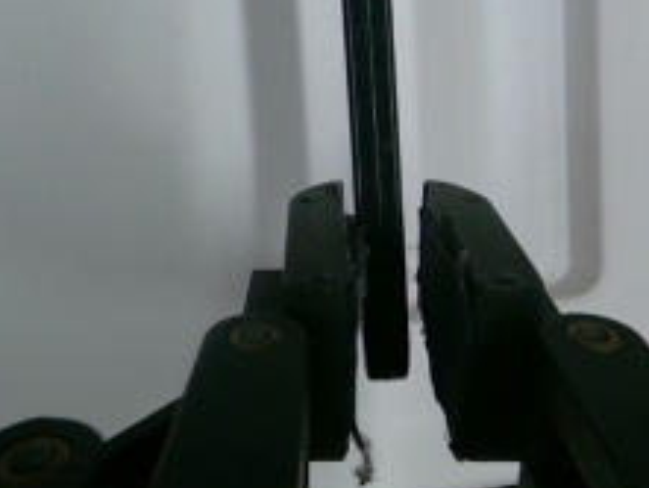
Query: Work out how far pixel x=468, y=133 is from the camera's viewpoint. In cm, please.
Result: 28.5
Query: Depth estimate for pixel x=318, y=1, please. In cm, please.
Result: 25.2
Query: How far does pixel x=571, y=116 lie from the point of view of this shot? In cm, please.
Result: 29.3
